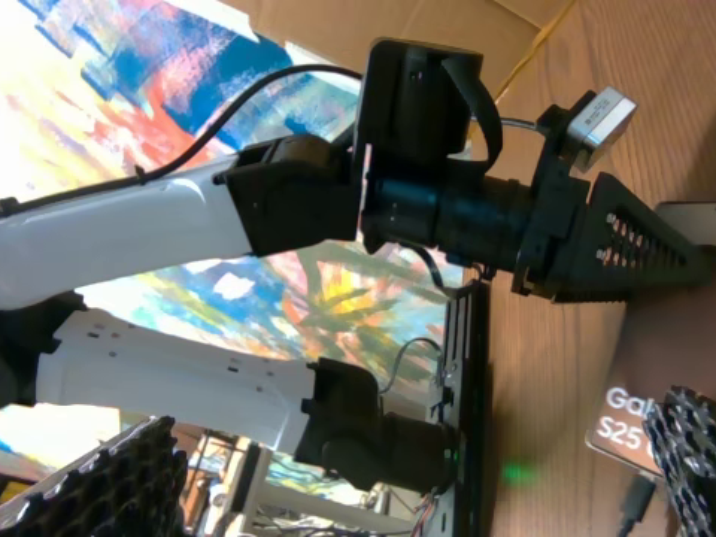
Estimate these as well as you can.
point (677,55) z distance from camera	37 cm
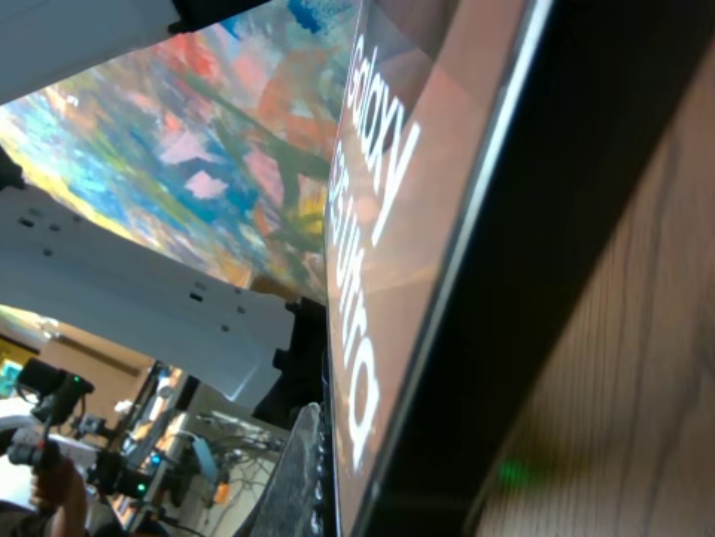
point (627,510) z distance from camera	25 cm
